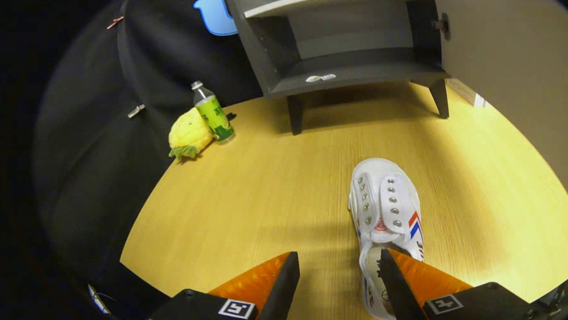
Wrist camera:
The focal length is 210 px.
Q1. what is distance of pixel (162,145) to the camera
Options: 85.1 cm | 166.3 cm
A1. 85.1 cm

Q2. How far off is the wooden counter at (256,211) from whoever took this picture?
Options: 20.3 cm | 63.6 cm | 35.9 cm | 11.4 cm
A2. 35.9 cm

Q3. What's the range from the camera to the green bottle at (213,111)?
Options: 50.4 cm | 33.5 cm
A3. 50.4 cm

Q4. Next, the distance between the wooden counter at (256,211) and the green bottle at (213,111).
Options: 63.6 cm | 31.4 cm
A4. 31.4 cm

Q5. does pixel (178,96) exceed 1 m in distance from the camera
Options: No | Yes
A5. No

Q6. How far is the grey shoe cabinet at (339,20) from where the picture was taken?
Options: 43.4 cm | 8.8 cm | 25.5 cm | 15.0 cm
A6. 43.4 cm

